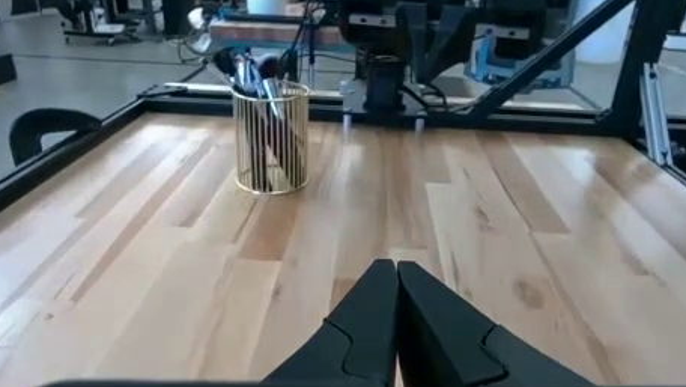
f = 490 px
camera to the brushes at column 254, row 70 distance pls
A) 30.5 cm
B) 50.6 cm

B

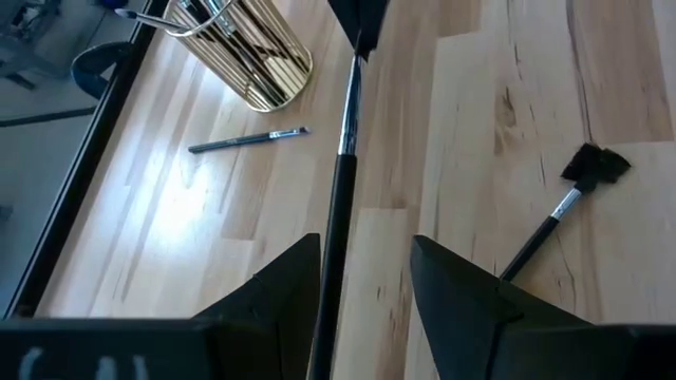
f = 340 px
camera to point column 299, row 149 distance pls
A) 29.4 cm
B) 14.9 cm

A

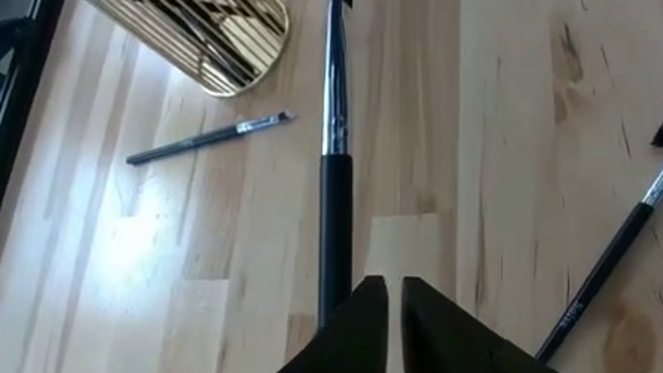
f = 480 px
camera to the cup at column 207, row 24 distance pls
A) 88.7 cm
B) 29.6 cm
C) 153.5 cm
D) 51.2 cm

B

